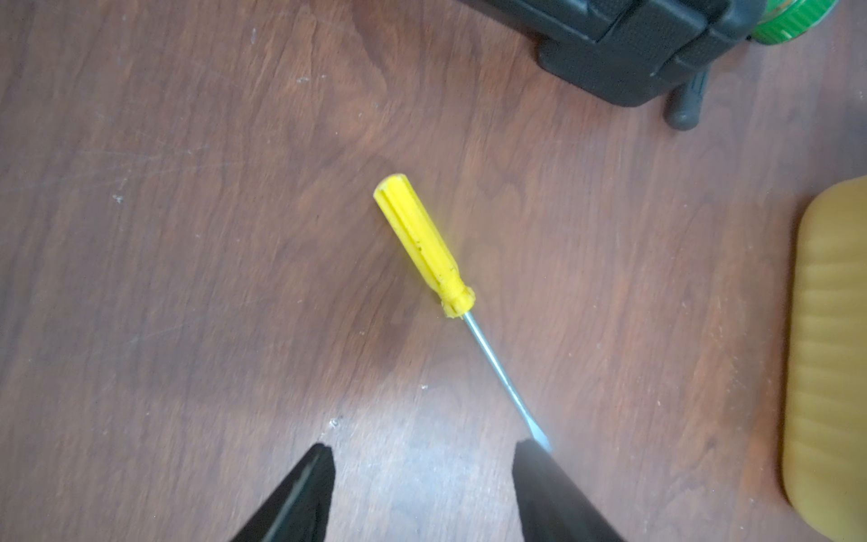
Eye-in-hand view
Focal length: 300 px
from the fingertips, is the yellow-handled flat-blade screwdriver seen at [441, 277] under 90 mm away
yes
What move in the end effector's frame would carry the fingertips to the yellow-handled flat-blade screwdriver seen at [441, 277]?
right 7 mm / up 23 mm / forward 66 mm
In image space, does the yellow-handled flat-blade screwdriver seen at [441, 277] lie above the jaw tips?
yes
